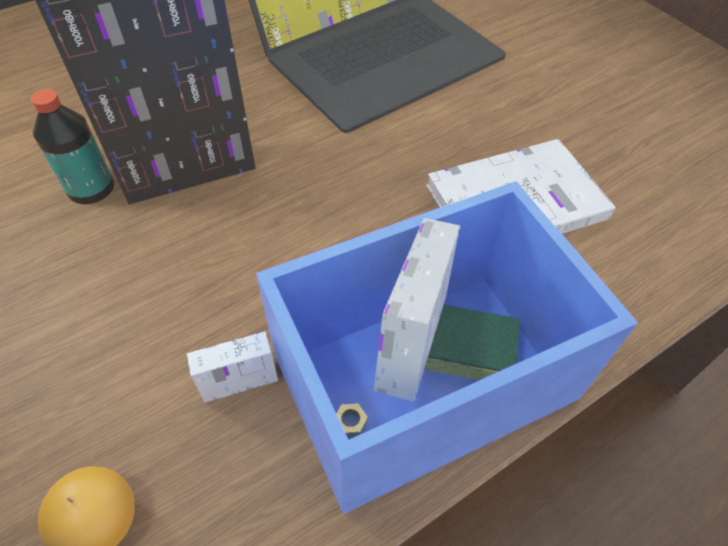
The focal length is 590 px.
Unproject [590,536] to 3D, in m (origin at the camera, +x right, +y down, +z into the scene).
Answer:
(0.539, 0.627, 1.398)

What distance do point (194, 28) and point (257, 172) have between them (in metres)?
0.244

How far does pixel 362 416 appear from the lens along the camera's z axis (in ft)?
2.108

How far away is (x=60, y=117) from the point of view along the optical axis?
2.447 ft

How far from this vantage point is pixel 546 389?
1.904ft

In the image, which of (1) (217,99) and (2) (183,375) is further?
(1) (217,99)

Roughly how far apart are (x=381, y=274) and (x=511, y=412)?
0.197 m

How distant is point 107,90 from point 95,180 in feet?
0.544

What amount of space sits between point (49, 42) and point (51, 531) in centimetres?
89.7

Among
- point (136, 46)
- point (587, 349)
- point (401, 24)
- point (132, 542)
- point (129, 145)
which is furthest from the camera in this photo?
point (401, 24)

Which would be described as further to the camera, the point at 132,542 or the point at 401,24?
the point at 401,24

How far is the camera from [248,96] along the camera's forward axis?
38.96 inches

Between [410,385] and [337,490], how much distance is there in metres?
0.141

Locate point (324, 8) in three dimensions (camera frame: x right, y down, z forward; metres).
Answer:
(-0.071, -0.475, 1.061)

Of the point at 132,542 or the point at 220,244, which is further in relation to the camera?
the point at 220,244

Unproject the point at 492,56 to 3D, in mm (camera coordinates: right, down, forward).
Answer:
(228, -384, 1046)

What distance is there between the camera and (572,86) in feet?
3.345

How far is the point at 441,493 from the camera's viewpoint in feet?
2.020

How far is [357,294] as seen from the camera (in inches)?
25.86

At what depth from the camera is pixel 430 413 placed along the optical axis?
48.8 centimetres

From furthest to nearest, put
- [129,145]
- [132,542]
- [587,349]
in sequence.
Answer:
1. [129,145]
2. [132,542]
3. [587,349]

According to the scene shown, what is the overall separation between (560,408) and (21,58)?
1053 mm

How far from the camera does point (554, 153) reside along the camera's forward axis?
34.86 inches
